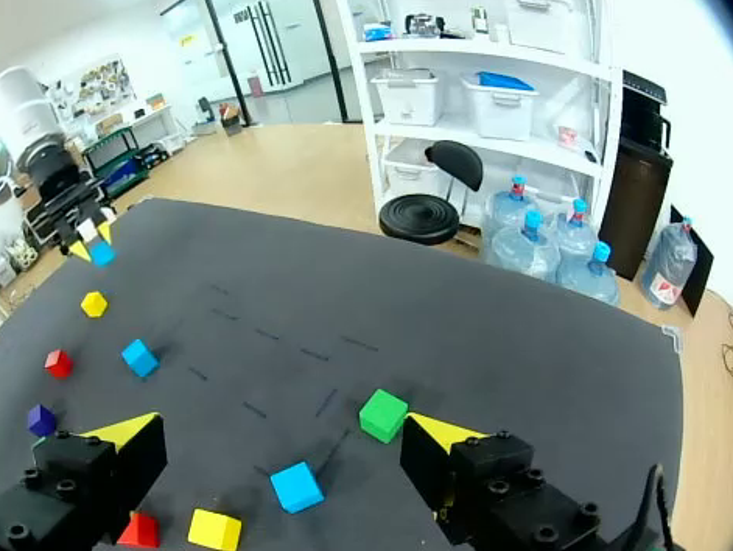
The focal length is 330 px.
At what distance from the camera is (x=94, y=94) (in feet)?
9.32

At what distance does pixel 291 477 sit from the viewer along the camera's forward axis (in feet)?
0.69

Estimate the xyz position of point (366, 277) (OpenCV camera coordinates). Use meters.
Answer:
(0.000, 0.003, 0.417)

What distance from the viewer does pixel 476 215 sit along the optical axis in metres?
1.59

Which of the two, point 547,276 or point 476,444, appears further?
point 547,276

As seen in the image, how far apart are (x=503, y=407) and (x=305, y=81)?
414.9 centimetres

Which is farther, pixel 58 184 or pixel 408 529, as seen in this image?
pixel 58 184

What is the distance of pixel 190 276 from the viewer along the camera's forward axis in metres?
0.46

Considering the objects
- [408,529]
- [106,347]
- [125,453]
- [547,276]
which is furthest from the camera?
[547,276]

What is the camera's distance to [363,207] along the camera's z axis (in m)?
2.05

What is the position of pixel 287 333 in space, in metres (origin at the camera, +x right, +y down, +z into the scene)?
(-0.088, 0.066, 0.358)

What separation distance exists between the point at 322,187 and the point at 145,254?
190.2cm

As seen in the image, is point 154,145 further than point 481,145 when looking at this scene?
Yes

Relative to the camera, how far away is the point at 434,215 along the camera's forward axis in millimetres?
1232

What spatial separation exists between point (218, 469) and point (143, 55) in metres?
5.54

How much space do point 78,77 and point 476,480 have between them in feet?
17.36

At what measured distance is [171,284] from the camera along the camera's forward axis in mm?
447

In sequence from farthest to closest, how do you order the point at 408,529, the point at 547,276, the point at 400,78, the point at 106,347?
1. the point at 400,78
2. the point at 547,276
3. the point at 106,347
4. the point at 408,529

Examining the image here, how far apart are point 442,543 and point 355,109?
3.94m

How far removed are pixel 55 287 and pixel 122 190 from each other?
3.78 m

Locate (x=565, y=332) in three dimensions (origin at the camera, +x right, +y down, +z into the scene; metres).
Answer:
(0.234, 0.057, 0.325)

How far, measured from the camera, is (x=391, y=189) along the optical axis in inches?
66.98

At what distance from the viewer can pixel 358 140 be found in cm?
305.0
